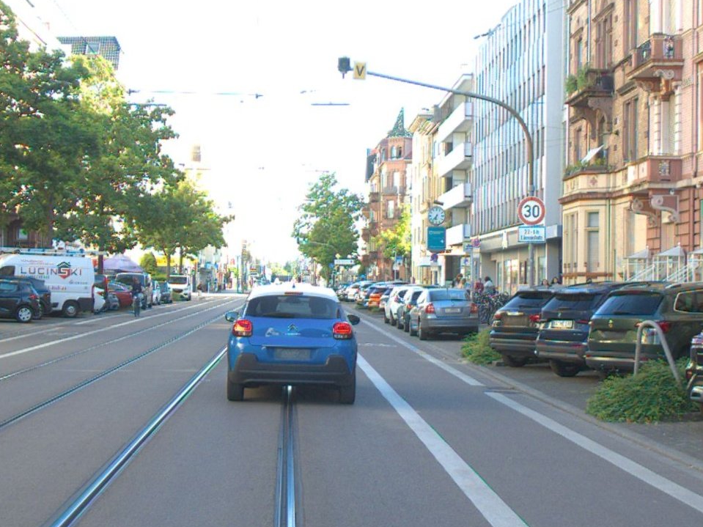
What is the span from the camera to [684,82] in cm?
3853

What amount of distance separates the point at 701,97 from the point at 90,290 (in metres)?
25.2

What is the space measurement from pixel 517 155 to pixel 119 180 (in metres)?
24.2

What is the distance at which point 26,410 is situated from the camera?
14002mm

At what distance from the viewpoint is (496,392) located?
18.6 m

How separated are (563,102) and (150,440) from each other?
50272 millimetres

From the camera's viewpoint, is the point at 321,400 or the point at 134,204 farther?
the point at 134,204

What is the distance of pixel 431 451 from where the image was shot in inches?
448

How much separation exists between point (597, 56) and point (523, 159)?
15753 millimetres

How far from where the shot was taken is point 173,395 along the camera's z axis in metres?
15.9

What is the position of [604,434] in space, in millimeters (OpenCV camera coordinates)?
(2845, 1840, 13370)

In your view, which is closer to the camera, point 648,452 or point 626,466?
point 626,466

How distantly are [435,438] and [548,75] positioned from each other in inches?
1939

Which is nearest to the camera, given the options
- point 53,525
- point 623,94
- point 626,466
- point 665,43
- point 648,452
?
point 53,525

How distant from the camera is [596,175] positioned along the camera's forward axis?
154 feet

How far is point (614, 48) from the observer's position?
47.4 meters

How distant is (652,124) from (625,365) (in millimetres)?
25629

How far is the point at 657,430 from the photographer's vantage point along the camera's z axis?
533 inches

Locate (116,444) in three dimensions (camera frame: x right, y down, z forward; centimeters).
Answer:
(-223, 164, 1118)

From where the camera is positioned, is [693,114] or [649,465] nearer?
[649,465]

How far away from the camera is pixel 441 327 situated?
112ft

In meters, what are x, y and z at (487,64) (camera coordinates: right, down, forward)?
(8.82, -12.32, 77.23)

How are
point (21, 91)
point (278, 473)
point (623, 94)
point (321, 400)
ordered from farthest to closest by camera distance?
point (623, 94), point (21, 91), point (321, 400), point (278, 473)
